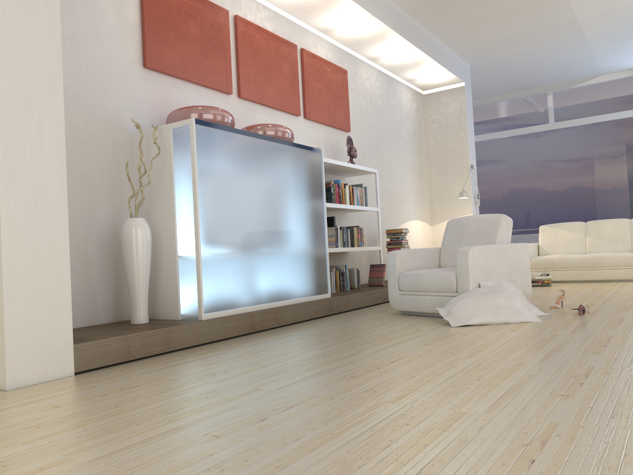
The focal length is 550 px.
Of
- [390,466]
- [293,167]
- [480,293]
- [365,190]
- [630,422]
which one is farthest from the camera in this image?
[365,190]

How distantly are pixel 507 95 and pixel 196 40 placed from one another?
8.01 meters

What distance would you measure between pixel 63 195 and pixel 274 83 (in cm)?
323

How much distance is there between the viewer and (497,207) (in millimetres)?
15559

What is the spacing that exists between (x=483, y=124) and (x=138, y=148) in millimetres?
13741

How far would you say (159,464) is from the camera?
1.55 m

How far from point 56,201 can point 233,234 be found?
1.41m

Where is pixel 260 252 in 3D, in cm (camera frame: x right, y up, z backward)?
(-44, -11, -431)

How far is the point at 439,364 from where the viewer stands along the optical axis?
269 cm

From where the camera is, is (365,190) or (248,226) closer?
(248,226)

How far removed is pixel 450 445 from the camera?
62.2 inches

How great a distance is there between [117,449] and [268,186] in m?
2.95

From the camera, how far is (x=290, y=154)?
4726 mm

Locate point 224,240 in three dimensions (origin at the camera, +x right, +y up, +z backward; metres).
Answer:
(-0.67, -0.02, -3.97)

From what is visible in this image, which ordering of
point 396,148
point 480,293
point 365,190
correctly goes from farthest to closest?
point 396,148 → point 365,190 → point 480,293

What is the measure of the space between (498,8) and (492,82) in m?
3.31

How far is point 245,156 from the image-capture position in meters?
4.23

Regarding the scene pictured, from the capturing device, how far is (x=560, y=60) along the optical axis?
30.0ft

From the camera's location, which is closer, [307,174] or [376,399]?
[376,399]

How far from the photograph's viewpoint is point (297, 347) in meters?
3.42

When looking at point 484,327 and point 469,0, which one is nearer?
point 484,327

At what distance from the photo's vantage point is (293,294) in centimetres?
464

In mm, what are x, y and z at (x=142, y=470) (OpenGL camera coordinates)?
(-481, -644, -1516)
